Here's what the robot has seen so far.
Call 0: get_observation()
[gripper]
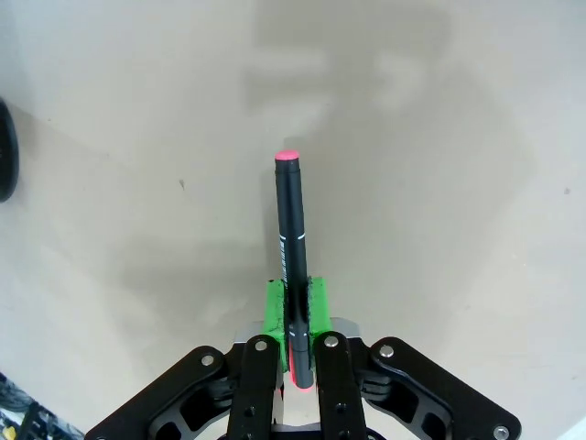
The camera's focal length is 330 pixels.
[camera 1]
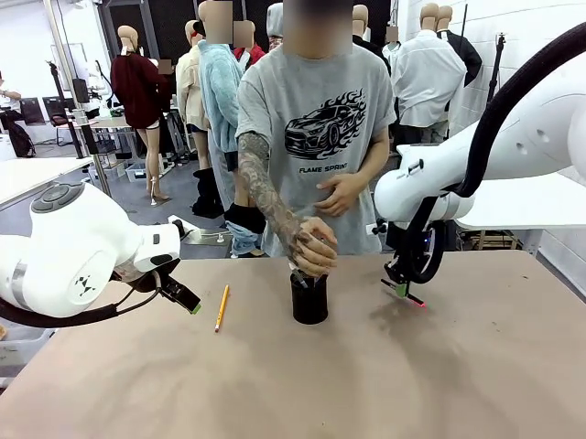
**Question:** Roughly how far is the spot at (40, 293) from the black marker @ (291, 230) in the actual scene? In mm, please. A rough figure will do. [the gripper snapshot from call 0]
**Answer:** 207 mm

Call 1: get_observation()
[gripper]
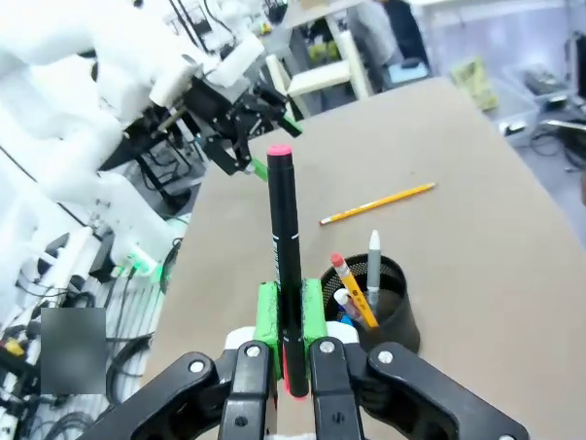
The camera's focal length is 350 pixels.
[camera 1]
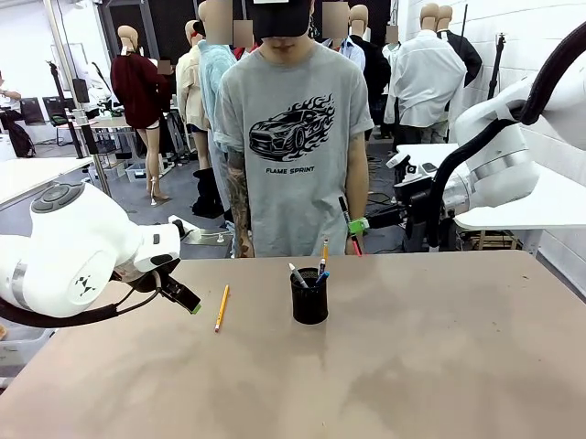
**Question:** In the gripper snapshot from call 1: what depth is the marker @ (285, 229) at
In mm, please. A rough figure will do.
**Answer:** 120 mm

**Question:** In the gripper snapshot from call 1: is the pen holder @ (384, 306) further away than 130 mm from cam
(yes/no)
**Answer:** Yes

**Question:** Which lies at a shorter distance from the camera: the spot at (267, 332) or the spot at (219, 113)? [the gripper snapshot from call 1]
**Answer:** The spot at (267, 332)

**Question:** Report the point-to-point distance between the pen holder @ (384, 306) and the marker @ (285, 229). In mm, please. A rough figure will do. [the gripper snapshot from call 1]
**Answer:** 229 mm

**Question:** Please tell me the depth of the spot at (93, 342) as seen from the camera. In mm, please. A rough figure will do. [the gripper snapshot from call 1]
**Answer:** 716 mm

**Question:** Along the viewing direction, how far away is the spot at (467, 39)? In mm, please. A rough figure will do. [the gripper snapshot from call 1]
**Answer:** 2801 mm

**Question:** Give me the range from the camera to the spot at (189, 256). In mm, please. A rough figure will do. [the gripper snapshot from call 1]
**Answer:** 584 mm

